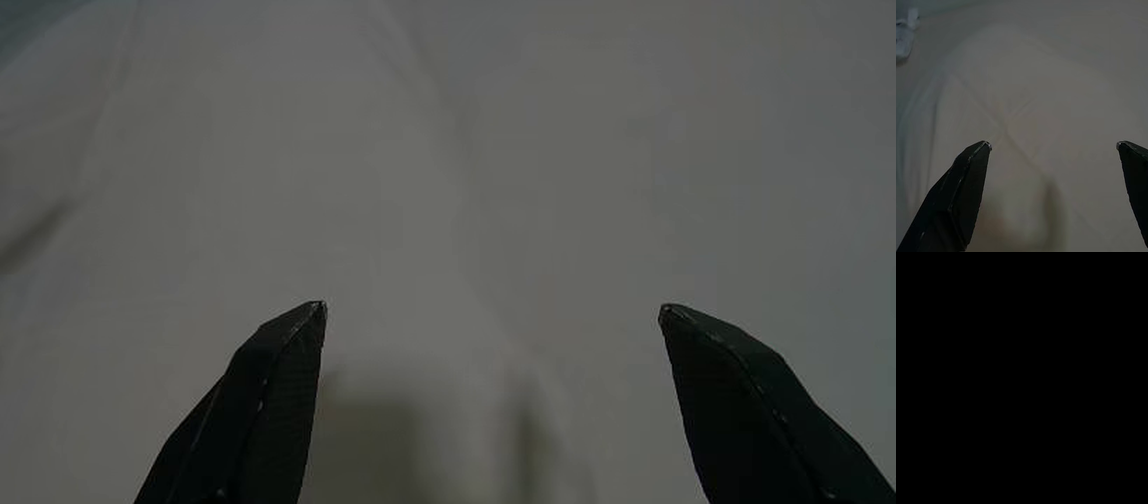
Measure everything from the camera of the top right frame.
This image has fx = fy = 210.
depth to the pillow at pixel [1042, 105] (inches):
11
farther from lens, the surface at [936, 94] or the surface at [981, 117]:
surface at [936, 94]
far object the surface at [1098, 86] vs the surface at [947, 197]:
surface at [1098, 86]
